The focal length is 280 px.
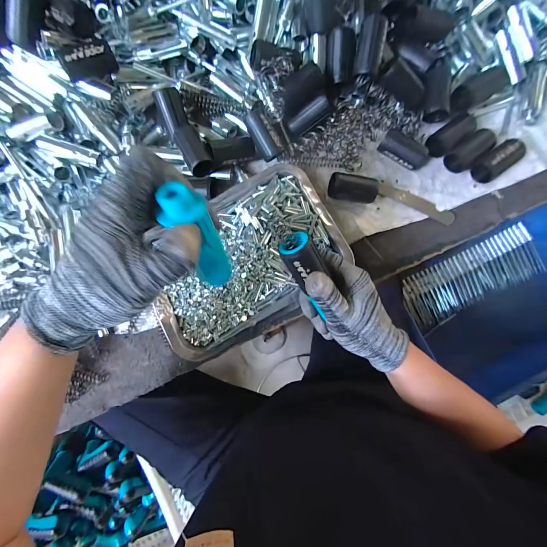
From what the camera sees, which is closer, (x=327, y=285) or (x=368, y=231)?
(x=327, y=285)

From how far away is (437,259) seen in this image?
54.0cm

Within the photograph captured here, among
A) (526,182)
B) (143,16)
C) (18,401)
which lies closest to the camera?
(18,401)

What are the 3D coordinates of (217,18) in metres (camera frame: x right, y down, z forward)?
(-0.079, -0.362, 0.391)

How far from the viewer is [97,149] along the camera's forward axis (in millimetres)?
388

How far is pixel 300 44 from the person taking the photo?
1.231 feet

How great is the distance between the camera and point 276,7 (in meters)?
0.362

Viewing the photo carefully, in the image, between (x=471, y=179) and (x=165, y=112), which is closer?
(x=165, y=112)

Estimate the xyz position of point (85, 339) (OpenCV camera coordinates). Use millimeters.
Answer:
(-130, 45, 191)

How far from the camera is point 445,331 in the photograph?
2.140 ft

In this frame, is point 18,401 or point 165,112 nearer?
point 18,401

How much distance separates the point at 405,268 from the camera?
0.388 m

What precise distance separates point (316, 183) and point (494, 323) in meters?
0.566

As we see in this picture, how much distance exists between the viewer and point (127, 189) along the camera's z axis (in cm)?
16.9

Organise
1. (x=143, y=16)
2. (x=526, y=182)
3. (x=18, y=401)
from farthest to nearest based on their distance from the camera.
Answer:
(x=526, y=182), (x=143, y=16), (x=18, y=401)

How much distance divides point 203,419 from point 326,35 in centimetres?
60.5

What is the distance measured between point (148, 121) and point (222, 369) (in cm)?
76.1

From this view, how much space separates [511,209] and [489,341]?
0.376 meters

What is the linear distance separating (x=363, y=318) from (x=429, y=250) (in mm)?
197

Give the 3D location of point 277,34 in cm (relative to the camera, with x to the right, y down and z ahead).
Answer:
(0.5, -32.5, 37.5)

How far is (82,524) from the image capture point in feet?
2.178

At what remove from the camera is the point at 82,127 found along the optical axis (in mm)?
376

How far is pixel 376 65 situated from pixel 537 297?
1.996 ft
